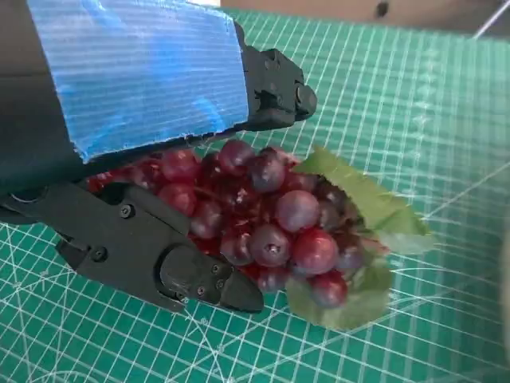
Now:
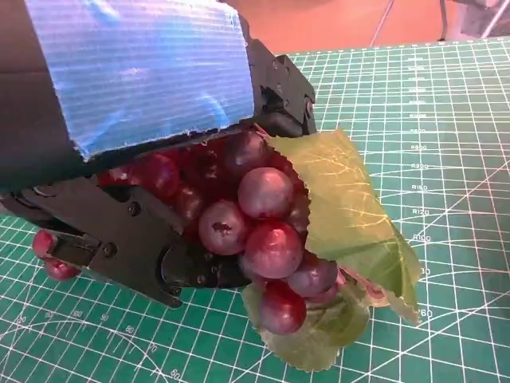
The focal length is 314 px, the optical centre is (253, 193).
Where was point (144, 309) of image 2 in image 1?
hidden
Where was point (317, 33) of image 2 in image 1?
out of view
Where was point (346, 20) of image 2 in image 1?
out of view
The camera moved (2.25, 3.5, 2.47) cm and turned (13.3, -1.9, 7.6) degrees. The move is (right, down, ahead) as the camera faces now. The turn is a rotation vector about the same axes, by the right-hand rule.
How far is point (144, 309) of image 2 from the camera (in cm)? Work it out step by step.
In image 1: hidden, so can't triangulate
Depth ~ 14.9 cm
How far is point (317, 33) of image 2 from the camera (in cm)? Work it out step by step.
In image 1: out of view, so can't triangulate
Depth ~ 202.2 cm
